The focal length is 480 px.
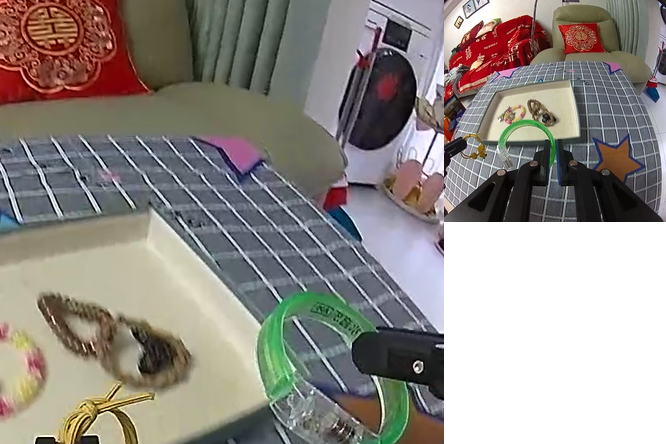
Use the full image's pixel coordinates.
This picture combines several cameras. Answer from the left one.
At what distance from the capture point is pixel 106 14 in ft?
3.629

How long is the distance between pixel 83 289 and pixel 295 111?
0.881 m

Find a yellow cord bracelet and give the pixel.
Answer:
(110, 441)

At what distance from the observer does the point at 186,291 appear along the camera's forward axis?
15.34 inches

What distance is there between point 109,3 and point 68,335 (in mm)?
1060

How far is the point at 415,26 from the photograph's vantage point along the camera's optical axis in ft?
6.358

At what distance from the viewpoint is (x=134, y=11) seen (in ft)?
4.022

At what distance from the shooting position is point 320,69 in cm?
131.4

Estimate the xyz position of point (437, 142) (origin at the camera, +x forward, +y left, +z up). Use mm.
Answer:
(2302, -1128, 446)

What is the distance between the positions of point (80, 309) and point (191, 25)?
1326 millimetres

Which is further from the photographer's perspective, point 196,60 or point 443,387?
point 196,60

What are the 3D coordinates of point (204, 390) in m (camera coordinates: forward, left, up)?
(0.306, 0.009, -0.110)

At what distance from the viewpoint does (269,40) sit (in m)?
1.261

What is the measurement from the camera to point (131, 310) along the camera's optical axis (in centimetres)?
34.9

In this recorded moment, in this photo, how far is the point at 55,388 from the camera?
0.875 feet

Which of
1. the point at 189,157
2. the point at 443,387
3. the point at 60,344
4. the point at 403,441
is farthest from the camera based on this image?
the point at 189,157

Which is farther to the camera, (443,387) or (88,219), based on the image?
(88,219)

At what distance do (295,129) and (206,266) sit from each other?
2.400 ft
